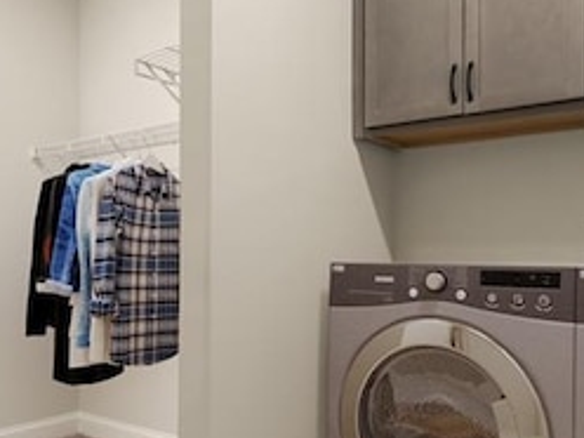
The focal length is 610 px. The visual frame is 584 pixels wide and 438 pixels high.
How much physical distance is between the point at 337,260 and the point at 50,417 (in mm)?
2285

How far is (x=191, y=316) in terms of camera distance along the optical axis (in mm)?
1542

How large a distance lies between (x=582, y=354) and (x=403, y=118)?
901 mm

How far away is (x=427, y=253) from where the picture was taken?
2237 millimetres

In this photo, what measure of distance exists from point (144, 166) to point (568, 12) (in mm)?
1611

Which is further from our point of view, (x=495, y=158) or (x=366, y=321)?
(x=495, y=158)

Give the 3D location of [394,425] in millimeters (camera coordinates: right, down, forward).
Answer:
(297, 593, 1707)

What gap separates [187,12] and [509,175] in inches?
46.5

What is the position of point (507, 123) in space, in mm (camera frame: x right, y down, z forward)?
(657, -282, 1853)

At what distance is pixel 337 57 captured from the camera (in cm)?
202

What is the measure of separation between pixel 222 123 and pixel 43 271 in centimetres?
154

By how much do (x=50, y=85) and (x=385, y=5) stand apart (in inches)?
87.2

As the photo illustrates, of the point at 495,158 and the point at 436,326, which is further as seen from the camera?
the point at 495,158

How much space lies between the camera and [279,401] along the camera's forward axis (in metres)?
1.72

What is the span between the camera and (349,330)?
69.5 inches

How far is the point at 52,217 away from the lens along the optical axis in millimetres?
2737

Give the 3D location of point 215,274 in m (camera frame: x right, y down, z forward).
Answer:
(-0.19, 0.14, 1.53)

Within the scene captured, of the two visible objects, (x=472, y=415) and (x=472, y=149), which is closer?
(x=472, y=415)

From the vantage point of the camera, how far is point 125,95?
3.37 metres

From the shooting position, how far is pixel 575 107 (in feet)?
5.54

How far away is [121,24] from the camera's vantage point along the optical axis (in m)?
3.45
